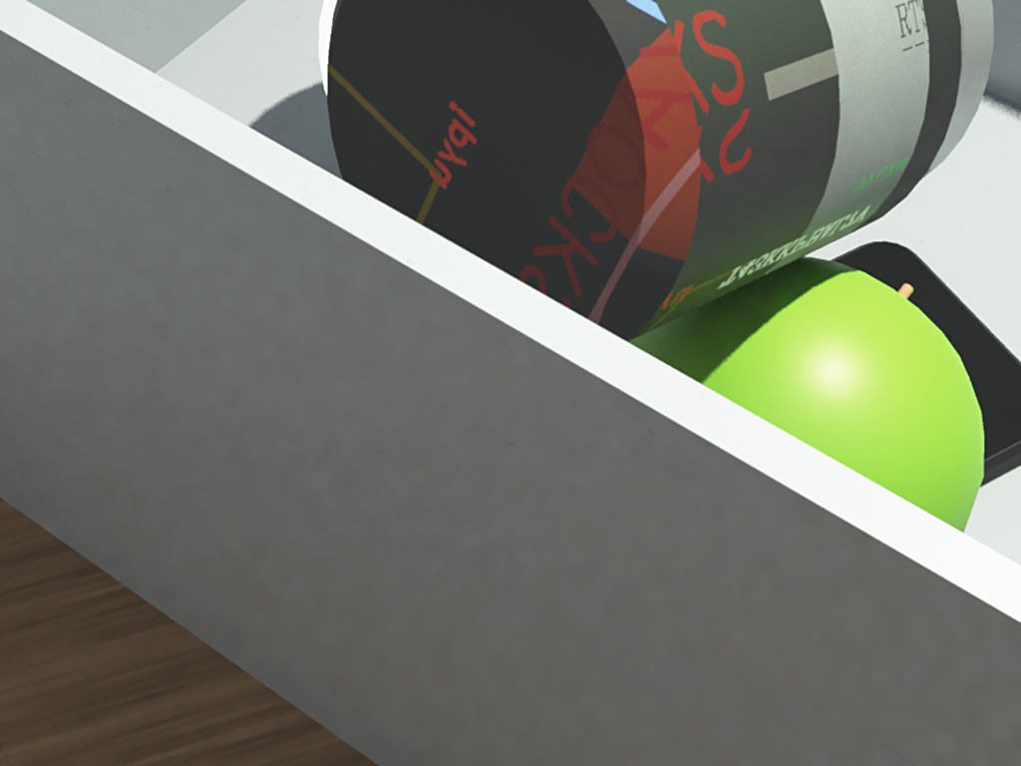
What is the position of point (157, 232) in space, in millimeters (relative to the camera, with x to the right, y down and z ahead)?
(-56, -24, 311)

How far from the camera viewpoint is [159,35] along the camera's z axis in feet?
1.732

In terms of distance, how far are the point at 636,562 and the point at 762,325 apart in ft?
0.321

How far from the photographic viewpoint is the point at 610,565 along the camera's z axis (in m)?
0.288

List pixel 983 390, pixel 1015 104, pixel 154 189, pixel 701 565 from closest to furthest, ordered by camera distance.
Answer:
1. pixel 701 565
2. pixel 154 189
3. pixel 983 390
4. pixel 1015 104

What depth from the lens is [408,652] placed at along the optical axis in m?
0.359

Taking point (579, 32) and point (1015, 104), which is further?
point (1015, 104)

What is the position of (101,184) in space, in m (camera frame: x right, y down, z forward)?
(-0.065, -0.032, 0.312)

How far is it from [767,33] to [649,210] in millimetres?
36

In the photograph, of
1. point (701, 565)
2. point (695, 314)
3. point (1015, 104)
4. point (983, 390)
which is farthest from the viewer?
point (1015, 104)

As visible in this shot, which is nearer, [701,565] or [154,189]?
[701,565]

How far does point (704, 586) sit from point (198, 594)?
0.539 feet

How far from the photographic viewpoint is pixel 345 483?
328 millimetres

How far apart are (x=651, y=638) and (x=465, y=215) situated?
0.083 meters

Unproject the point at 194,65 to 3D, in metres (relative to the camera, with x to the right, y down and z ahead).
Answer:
(-0.086, -0.087, 0.536)

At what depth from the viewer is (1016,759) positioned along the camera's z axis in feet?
0.833

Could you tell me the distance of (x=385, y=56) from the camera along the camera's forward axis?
0.336 meters

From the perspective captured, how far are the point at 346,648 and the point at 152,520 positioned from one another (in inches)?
2.04

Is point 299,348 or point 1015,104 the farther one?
point 1015,104

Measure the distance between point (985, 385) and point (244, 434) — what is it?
195 mm

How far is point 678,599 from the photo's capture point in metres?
0.282

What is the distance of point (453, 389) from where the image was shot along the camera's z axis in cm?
28.3

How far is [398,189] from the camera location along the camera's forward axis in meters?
0.344
